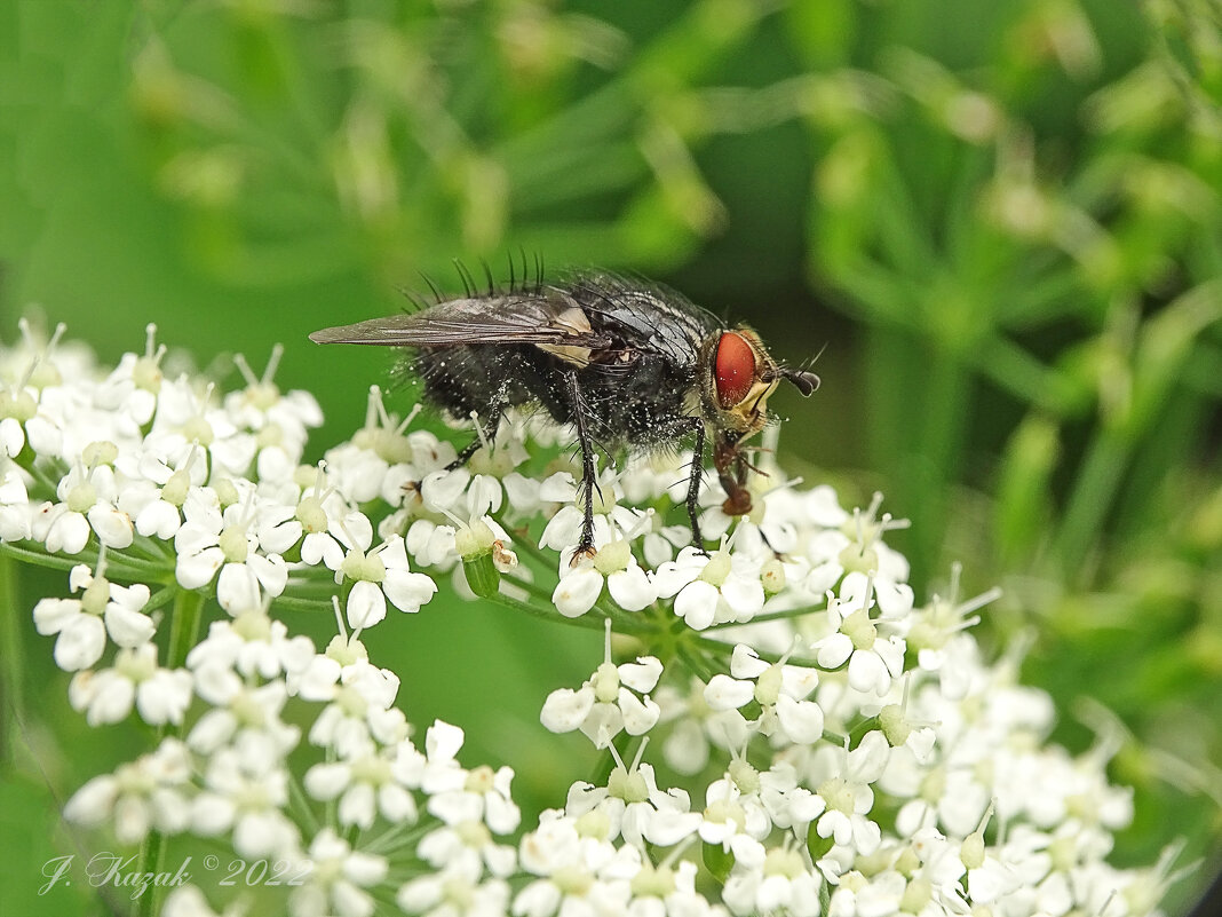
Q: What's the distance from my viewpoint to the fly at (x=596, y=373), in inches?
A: About 1.9 in.
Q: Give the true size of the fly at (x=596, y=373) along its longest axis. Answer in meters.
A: About 0.011 m.
